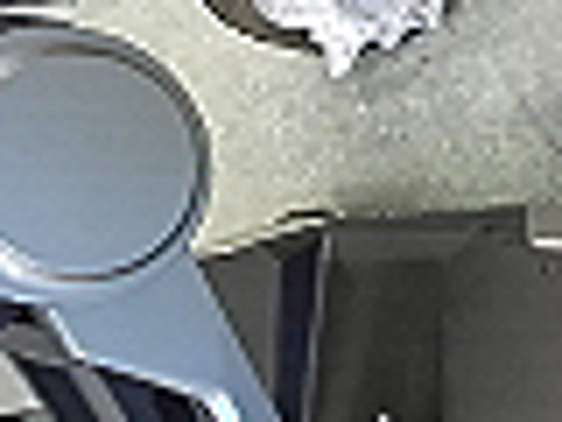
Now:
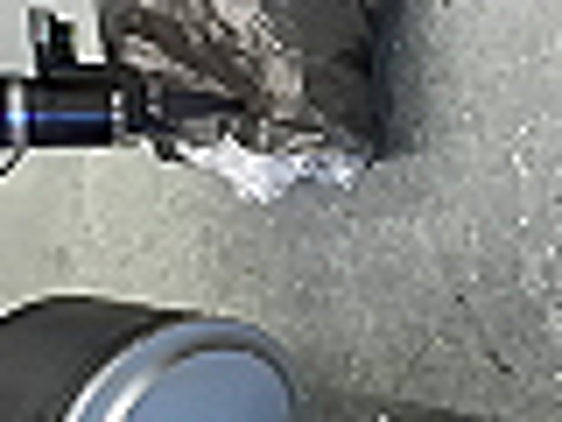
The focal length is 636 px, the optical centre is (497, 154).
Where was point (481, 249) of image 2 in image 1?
[537, 63]
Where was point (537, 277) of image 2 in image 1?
out of view
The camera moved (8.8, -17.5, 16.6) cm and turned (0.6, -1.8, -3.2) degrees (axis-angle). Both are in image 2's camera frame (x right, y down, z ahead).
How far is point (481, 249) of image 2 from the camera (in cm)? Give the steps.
Same point in image 1: (537, 63)
Lens distortion: small
Without the rotation = (537, 63) rotated by (-0.6, 1.8, 3.2) degrees = (562, 72)
Disparity in y = 72 − 249 = -177 px
Pixels from centre = 72 − 154 = -82 px
Depth = (focal length × move down − pixels from centre × move ahead) ÷ disparity = (636 × (-17.5) − (-82) × 16.6) ÷ (-177) = (-11130 − (-1361.2)) ÷ (-177) = -9768.8 ÷ (-177) = 55.2 cm
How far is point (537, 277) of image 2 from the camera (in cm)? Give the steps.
Same point in image 1: out of view, so can't triangulate
Estimated depth ≈ 51.5 cm
